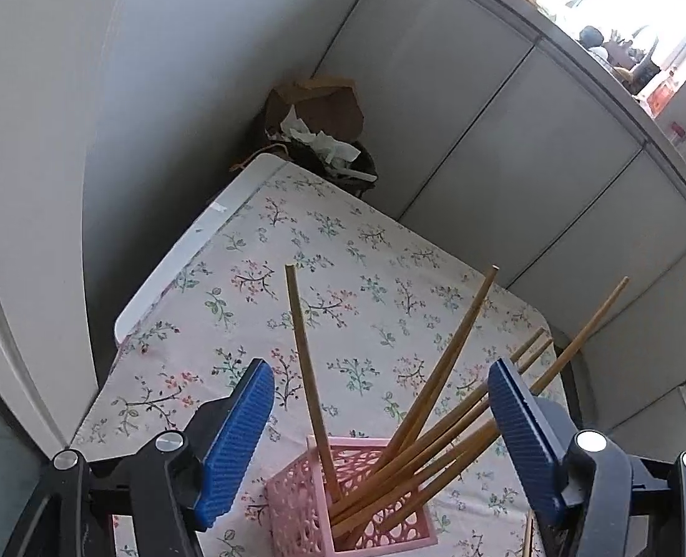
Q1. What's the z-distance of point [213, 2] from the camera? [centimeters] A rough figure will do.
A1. roughly 31 centimeters

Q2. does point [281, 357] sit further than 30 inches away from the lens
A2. nope

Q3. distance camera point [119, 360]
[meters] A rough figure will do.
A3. roughly 0.28 meters

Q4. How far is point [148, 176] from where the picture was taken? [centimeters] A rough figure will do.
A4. roughly 43 centimeters

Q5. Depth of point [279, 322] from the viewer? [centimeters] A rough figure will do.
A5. roughly 38 centimeters

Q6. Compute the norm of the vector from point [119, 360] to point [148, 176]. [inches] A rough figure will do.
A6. roughly 10 inches

